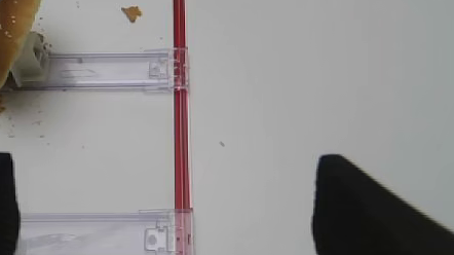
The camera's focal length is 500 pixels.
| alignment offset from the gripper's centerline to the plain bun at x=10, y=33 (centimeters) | 10.2 left and 3.6 down |
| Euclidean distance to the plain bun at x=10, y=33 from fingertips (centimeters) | 24.3 |
